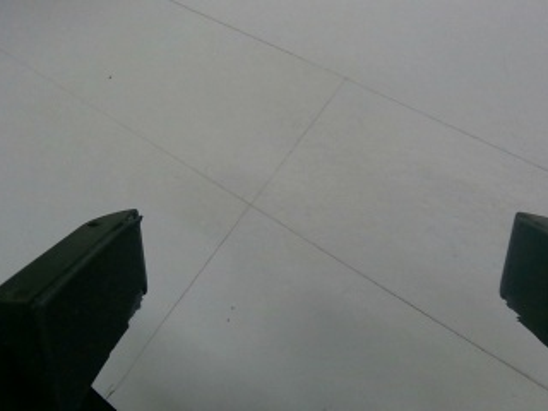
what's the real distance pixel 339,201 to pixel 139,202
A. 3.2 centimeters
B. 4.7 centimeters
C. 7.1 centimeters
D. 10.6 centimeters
D.
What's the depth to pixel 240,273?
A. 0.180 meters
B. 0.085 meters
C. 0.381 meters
A.
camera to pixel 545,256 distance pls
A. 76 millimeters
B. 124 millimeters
A.
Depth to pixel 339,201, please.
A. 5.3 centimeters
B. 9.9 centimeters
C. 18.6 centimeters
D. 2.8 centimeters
C.
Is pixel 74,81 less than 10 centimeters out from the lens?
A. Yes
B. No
B.
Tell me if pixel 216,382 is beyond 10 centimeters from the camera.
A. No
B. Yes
B.
